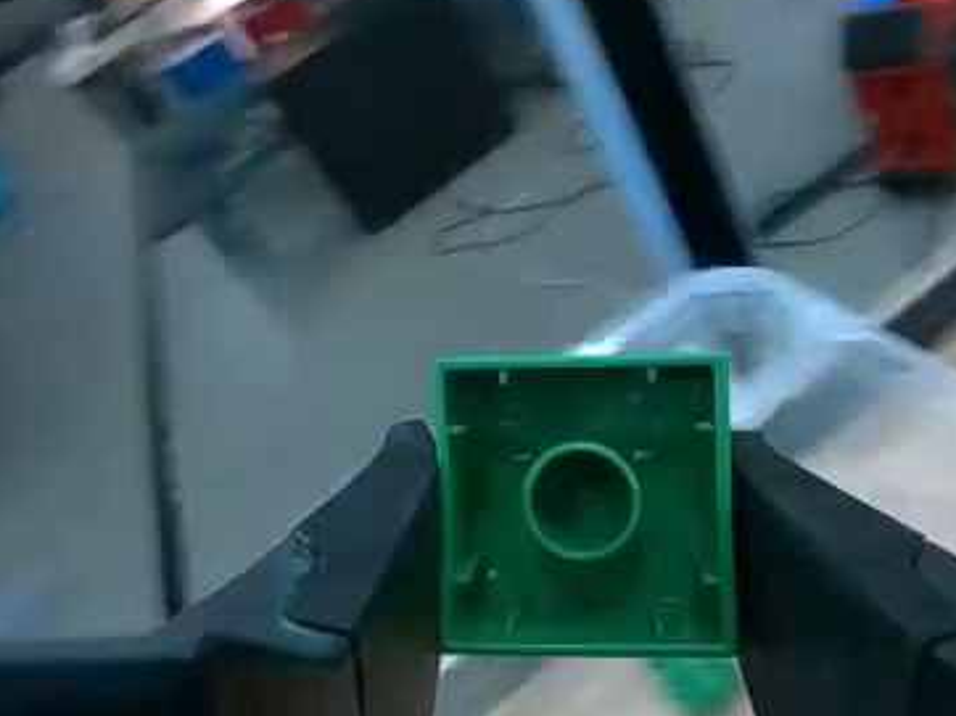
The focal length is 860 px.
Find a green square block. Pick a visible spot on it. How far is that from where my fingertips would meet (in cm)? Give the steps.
Where the fingertips would meet: pixel (586, 466), depth ~ 11.0 cm
Green square block: pixel (584, 505), depth ~ 9.6 cm
Forward = object depth - fingertip depth = 9.6 - 11.0 = -1.4 cm
Right of the fingertips ~ -0.1 cm
Down from the fingertips ~ 0.2 cm
Distance = sqrt(forward**2 + right**2 + down**2) = sqrt((-1.4)**2 + (-0.1)**2 + 0.2**2) = 1.4 cm
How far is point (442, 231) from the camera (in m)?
2.472
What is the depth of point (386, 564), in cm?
6.9
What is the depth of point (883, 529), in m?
0.076
